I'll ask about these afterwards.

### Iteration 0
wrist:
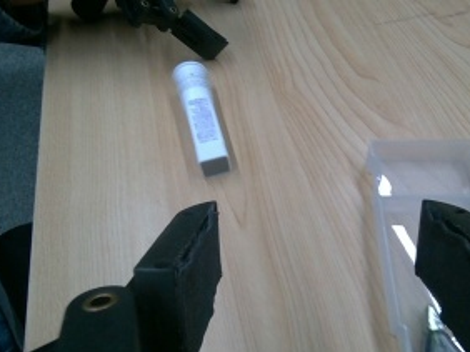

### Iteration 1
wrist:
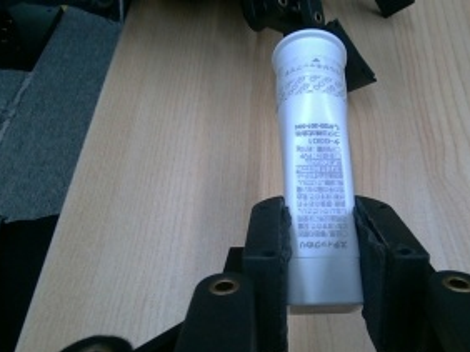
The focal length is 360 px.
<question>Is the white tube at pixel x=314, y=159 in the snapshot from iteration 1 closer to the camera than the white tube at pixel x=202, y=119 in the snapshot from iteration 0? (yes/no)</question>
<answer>yes</answer>
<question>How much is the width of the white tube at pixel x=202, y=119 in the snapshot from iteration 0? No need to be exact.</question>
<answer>2 centimetres</answer>
